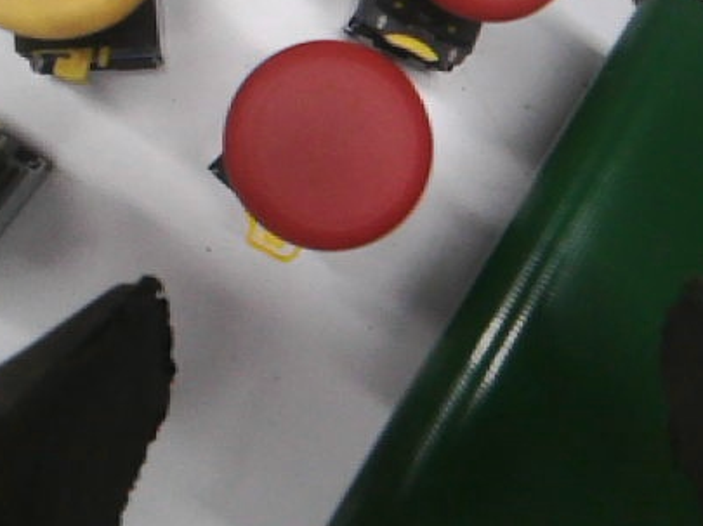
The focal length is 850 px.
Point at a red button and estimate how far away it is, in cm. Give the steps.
Location: (328, 131)
Endpoints: (255, 71), (402, 218)
Apparent size = sqrt((402 - 255)**2 + (218 - 71)**2) = 208 px
Physical size ~ 3.7 cm
Distance = focal length * physical size / apparent size = 850 * 3.7 / 208 = 15.1 cm
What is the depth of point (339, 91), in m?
0.153
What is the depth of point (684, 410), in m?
0.110
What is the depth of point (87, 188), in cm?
21.3
